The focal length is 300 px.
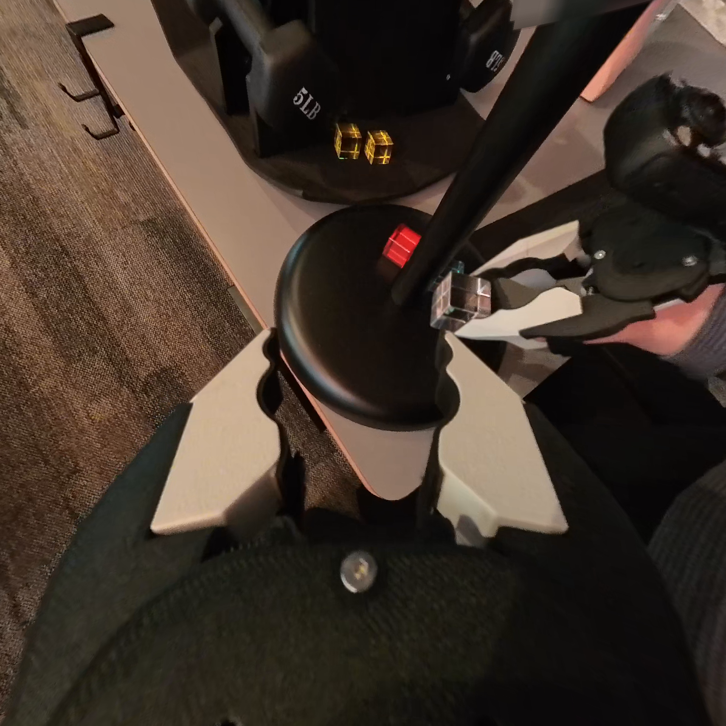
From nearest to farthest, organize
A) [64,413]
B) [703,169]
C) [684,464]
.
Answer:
[703,169], [684,464], [64,413]

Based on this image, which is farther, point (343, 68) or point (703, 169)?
point (343, 68)

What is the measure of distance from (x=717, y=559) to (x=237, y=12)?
520 mm

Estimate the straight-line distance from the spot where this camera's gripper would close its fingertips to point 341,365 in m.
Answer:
0.11

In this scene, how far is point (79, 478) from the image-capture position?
78.9cm

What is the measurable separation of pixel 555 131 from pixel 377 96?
31.6 cm

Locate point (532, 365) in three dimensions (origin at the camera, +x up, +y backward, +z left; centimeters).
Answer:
(-0.3, -34.2, -19.0)

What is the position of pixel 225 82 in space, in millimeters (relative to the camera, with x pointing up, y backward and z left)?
(299, -325, 146)

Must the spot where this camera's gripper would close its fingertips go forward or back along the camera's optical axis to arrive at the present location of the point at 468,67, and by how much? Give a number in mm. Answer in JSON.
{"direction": "forward", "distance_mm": 190}

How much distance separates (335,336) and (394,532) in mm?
405

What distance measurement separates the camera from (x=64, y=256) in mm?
947

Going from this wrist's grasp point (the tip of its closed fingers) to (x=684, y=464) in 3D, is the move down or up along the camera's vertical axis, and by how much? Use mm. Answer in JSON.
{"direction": "down", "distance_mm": 89}

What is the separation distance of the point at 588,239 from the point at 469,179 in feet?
0.37

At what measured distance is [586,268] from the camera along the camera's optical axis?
0.751ft

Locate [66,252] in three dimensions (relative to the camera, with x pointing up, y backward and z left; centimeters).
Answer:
(34.5, -95.3, 92.7)

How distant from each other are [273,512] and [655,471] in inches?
11.39

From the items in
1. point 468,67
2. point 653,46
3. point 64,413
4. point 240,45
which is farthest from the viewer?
point 64,413

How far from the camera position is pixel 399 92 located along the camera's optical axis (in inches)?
14.81

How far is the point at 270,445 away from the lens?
0.08 m

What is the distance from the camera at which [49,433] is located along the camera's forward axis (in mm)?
805

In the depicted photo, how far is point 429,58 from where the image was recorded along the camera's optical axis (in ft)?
1.17

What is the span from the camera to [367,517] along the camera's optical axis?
2.785ft

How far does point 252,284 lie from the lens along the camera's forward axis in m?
0.30

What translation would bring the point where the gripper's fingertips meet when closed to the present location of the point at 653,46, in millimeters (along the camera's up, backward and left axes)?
(663, -501, -622)

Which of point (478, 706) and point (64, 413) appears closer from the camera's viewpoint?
point (478, 706)

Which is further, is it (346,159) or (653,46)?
(653,46)

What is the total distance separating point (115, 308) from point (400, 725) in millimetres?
1196
